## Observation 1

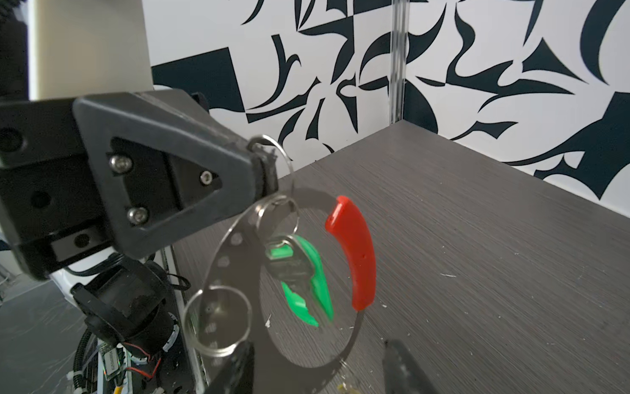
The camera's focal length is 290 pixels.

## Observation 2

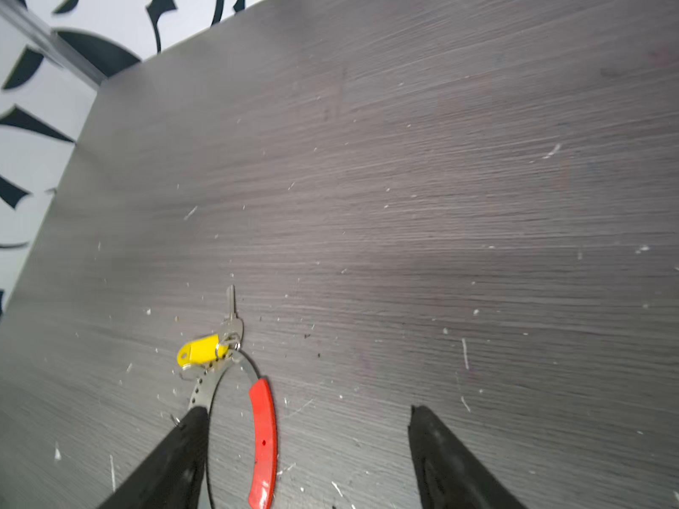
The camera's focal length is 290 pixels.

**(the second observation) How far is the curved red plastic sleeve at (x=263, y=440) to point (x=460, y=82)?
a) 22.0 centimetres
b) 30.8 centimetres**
b

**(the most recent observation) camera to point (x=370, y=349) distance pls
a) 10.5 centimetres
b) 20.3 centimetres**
b

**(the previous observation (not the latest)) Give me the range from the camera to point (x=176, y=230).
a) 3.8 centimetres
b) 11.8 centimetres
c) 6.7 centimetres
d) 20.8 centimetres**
b

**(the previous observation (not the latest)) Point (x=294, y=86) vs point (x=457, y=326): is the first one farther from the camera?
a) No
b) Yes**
b

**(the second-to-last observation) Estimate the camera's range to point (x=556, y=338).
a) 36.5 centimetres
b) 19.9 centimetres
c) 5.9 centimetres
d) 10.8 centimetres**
a

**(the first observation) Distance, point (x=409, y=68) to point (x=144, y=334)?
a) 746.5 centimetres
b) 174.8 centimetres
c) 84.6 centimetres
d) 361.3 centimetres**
c

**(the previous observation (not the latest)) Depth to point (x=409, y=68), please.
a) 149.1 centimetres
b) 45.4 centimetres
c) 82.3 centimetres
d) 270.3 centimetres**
c

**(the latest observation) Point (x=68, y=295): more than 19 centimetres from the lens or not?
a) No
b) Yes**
b

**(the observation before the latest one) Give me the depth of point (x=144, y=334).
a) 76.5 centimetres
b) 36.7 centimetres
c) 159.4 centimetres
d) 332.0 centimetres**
b

